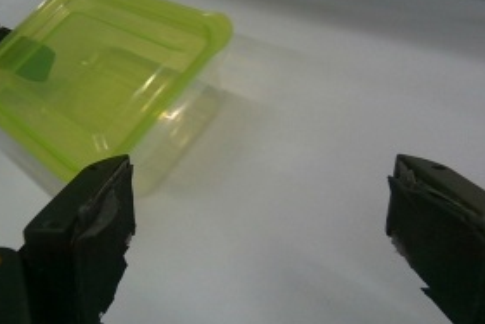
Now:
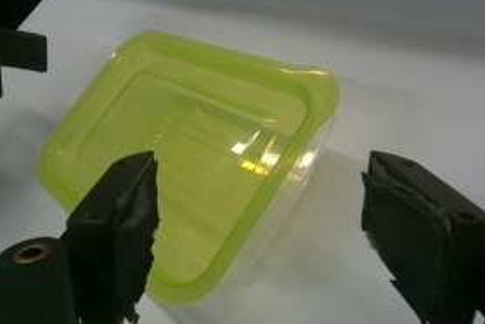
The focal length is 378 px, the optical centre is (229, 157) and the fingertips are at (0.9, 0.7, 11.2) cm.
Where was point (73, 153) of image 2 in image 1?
[4, 77]
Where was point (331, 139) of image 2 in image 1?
[226, 80]
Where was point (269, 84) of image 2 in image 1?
[181, 26]
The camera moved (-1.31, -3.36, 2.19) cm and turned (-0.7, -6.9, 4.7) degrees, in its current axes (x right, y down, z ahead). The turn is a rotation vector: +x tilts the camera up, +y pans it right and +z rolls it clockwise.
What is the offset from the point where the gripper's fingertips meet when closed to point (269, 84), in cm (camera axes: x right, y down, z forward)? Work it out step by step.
Same point in image 1: (181, 26)
Lens distortion: small
With the camera's turn undone = (181, 26) rotated by (0.7, 6.9, -4.7) degrees = (216, 25)
Disparity in y = 25 − 84 = -59 px
Pixels from centre = 25 − 157 = -132 px
Depth = (focal length × move down − pixels from centre × move ahead) / disparity = (378 × (-3.36) − (-132) × 2.19) / (-59) = (-1270.08 − (-289.08)) / (-59) = -981 / (-59) = 16.6 cm
Right of the camera = (x − centre x) × depth / focal length = (269 − 229) × 16.6 / 378 = 1.8 cm
Down from the camera = (y − centre y) × depth / focal length = (84 − 157) × 16.6 / 378 = -3.2 cm
Offset = (right, down, depth) − fingertips = (1.8, -3.2, 16.6) − (0.9, 0.7, 11.2) = (0.9, -3.9, 5.4) cm
Between the fingers? no
